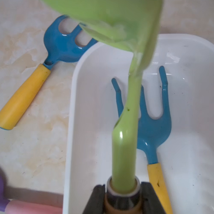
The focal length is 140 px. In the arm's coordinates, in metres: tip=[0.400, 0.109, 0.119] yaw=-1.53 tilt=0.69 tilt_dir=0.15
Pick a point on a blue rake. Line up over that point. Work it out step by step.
Blue rake: pixel (153, 129)
Where the gripper would land: (121, 195)
Gap right in the image ≈ 0.034 m
Gap up in the image ≈ 0.052 m
Image right, in the arm's axes = (cos(yaw), sin(yaw)) = (cos(-1.53), sin(-1.53)) = (0.041, -0.999)
Image up, in the arm's axes = (-sin(yaw), cos(yaw)) = (0.999, 0.041)
Move = gap right · image right + gap up · image up = 0.034 · (0.041, -0.999) + 0.052 · (0.999, 0.041) = (0.053, -0.032) m
Goal = tip + move = (0.400, 0.109) + (0.053, -0.032) = (0.453, 0.077) m
Distance to move = √(0.053² + (-0.032)²) = 0.062 m
Lined up before the move (within 0.02 m)? 0.062 ≥ 0.02, so no
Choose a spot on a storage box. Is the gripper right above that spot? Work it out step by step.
Storage box: pixel (210, 156)
Where the gripper would land: (121, 195)
Gap right in the image ≈ 0.102 m
Gap up in the image ≈ 0.021 m
Image right, in the arm's axes = (cos(yaw), sin(yaw)) = (cos(-1.53), sin(-1.53)) = (0.041, -0.999)
Image up, in the arm's axes = (-sin(yaw), cos(yaw)) = (0.999, 0.041)
Move = gap right · image right + gap up · image up = 0.102 · (0.041, -0.999) + 0.021 · (0.999, 0.041) = (0.025, -0.101) m
Goal = tip + move = (0.400, 0.109) + (0.025, -0.101) = (0.425, 0.008) m
Distance to move = √(0.025² + (-0.101)²) = 0.104 m
Lined up (within 0.02 m)? 0.104 ≥ 0.02, so no
